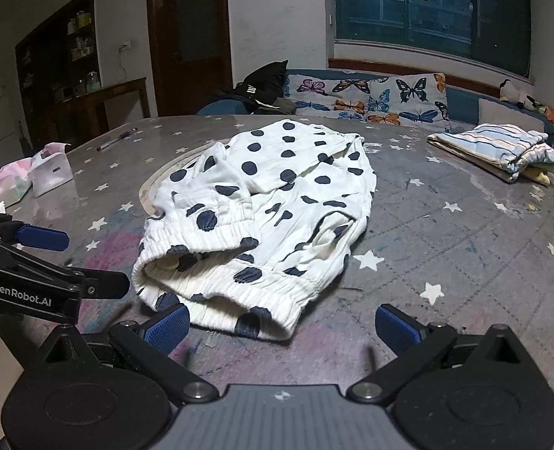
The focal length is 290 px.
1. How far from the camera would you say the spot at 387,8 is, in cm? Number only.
202.5
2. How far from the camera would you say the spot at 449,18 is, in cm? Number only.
185.1
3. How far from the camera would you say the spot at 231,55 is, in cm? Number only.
209.4
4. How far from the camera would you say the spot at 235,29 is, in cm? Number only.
195.2
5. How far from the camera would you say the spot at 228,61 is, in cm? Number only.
212.1
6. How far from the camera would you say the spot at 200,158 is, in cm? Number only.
31.9
